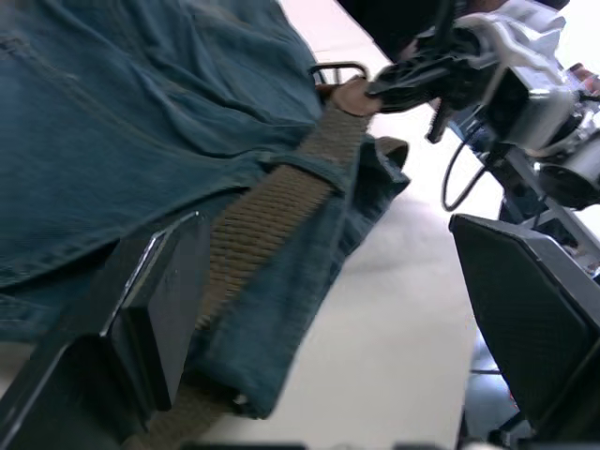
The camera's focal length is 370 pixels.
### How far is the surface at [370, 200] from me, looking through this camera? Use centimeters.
34.0 cm

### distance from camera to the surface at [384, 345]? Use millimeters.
295 mm

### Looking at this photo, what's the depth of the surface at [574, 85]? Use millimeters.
261 mm

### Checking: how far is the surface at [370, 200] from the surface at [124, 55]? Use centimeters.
23.6 cm

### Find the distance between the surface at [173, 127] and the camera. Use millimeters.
270 mm

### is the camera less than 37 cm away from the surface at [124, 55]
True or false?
True

